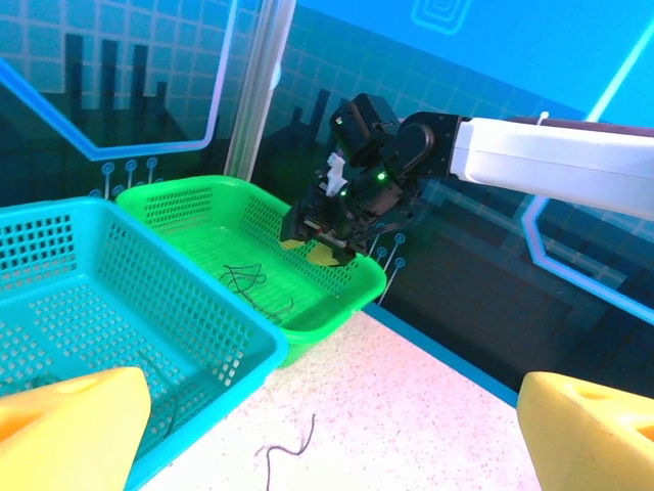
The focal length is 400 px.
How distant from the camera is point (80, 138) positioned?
1.666ft

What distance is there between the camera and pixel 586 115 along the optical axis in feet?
1.642

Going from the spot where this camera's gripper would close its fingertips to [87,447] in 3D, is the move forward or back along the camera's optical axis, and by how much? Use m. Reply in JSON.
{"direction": "back", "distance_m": 0.021}

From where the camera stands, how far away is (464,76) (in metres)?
0.557

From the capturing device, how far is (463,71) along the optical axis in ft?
1.824

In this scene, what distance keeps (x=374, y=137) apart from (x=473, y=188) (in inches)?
9.28

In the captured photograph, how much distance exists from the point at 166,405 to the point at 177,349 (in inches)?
2.84

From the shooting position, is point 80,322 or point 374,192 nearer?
point 374,192

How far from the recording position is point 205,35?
58.6cm

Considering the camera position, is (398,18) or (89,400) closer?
(89,400)

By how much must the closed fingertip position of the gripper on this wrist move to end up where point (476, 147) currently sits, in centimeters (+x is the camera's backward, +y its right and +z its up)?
(-24.7, 12.7, 11.7)

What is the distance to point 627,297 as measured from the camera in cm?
53.3

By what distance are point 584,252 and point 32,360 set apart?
2.249ft

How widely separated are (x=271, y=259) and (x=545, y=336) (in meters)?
0.460

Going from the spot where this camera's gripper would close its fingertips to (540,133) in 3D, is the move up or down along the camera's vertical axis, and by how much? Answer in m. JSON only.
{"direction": "up", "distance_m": 0.121}

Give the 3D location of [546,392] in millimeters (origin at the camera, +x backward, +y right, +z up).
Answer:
(-82, 46, -31)

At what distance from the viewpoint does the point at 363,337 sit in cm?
62.7

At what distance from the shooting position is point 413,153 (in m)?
0.371

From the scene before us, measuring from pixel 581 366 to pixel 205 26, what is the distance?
2.460 ft

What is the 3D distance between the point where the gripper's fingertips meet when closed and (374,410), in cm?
45.6

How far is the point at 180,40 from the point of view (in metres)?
0.557

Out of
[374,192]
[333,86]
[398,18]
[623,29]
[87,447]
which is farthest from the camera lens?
[333,86]

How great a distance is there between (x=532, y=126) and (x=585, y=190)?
0.212 ft

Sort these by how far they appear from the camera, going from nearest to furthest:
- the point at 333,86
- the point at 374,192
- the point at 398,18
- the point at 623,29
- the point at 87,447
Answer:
the point at 87,447, the point at 374,192, the point at 623,29, the point at 398,18, the point at 333,86

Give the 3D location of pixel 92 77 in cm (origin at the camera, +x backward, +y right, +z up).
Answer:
(-48.3, -28.8, 20.6)

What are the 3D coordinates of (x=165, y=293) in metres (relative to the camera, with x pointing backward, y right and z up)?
(-0.483, -0.197, -0.058)

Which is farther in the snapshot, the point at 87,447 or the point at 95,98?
the point at 95,98
